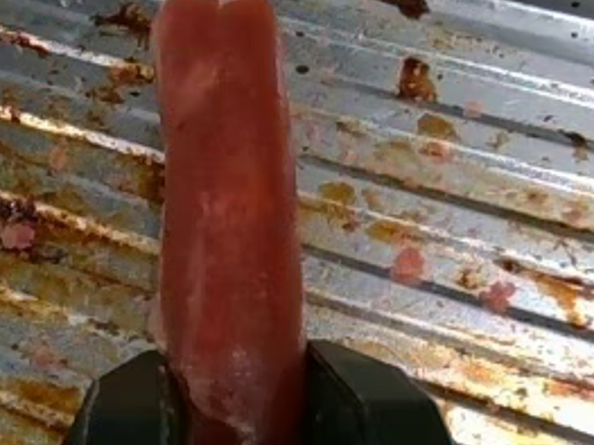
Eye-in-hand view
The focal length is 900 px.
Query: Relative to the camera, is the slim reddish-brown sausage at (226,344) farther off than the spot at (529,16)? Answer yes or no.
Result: no
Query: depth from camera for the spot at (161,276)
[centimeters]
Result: 9.9 centimeters
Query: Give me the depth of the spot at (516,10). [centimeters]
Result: 13.2 centimeters
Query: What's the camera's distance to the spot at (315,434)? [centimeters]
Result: 8.9 centimeters
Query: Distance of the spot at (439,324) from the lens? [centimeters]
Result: 11.1 centimeters
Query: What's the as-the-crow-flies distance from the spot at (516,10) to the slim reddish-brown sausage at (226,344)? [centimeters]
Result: 7.0 centimeters
